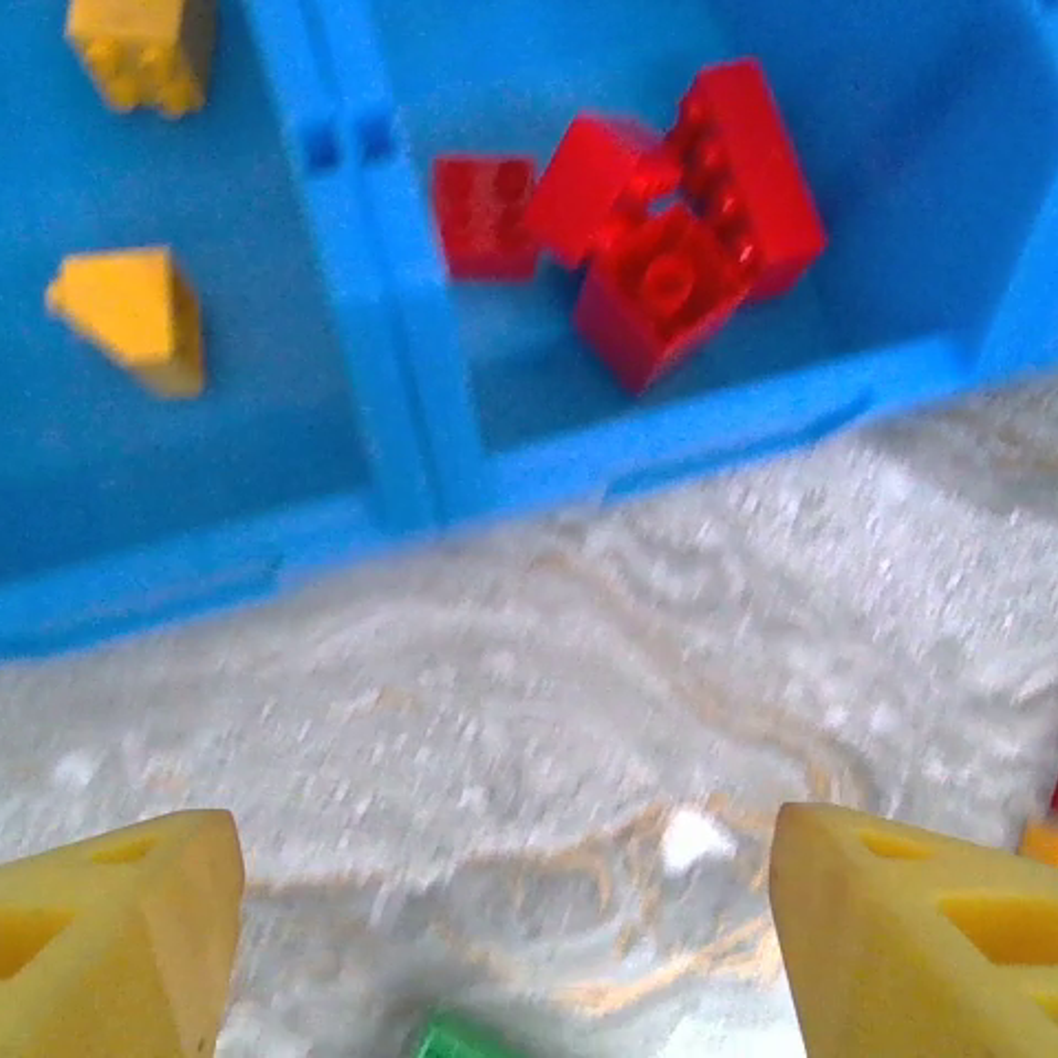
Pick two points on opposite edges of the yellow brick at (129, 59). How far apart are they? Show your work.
Physical size ~ 3.9 cm
Endpoints: (80, 59), (210, 59)
Size in the image = 210 - 80 = 130 px
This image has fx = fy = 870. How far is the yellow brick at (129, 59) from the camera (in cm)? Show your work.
Depth = focal length * physical size / size in the image = 870 * 3.9 / 130 = 26.1 cm
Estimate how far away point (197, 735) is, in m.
0.250
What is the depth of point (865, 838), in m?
0.079
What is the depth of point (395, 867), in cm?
24.7
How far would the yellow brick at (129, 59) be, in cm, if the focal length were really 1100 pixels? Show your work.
Depth = focal length * physical size / size in the image = 1100 * 3.9 / 130 = 33.0 cm
